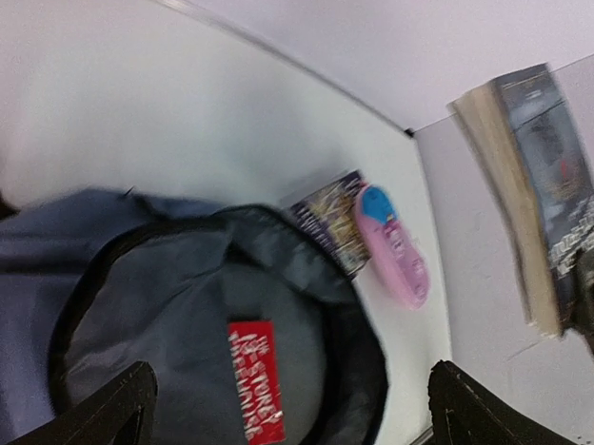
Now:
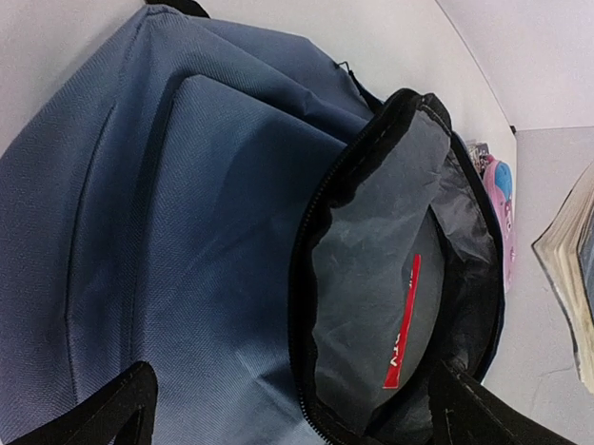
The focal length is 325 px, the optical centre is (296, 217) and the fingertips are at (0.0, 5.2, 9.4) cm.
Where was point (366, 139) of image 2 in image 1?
[73, 300]
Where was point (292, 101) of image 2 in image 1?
[74, 257]
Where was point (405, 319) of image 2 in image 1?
[266, 381]
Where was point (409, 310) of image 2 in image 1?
[273, 370]
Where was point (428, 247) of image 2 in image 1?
[286, 307]
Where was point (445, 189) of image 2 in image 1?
[278, 254]
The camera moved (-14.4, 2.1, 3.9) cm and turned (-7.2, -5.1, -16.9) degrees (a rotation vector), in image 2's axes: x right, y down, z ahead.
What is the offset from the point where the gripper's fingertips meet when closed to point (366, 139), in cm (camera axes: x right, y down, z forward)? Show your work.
Same point in image 1: (73, 300)
Lens distortion: too large to triangulate
Depth by eye ≈ 12.7 cm
Right of the camera ≈ 2.9 cm
Down from the camera ≈ -3.2 cm
Offset = (right, down, depth) - fingertips = (2.9, -3.2, 12.7) - (0.0, 5.2, 9.4) = (2.9, -8.4, 3.3) cm
Between the fingers? no
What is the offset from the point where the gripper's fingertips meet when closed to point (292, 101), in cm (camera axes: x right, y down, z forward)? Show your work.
Same point in image 1: (74, 257)
Lens distortion: too large to triangulate
Depth by eye ≈ 18.5 cm
Right of the camera ≈ -0.2 cm
Down from the camera ≈ -6.9 cm
Offset = (right, down, depth) - fingertips = (-0.2, -6.9, 18.5) - (0.0, 5.2, 9.4) = (-0.2, -12.1, 9.1) cm
Between the fingers? no
